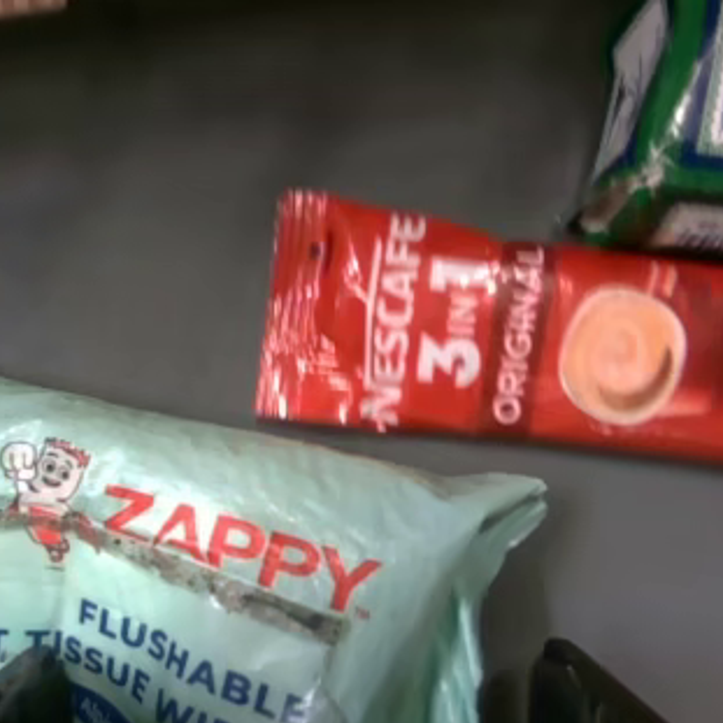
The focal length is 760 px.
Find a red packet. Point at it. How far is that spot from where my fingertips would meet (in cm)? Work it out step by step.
Where the fingertips would meet: at (296, 687), depth ≈ 9.5 cm
Red packet: at (449, 333), depth ≈ 10.7 cm
Ahead = object depth - fingertip depth = 10.7 - 9.5 = 1.2 cm
Right of the fingertips ≈ 2.2 cm
Down from the fingertips ≈ -4.6 cm
Distance = sqrt(ahead^2 + right^2 + down^2) = sqrt(1.2^2 + 2.2^2 + (-4.6)^2) = 5.2 cm
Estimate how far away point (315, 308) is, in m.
0.11
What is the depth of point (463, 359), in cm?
10.7
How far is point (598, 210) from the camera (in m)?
0.11
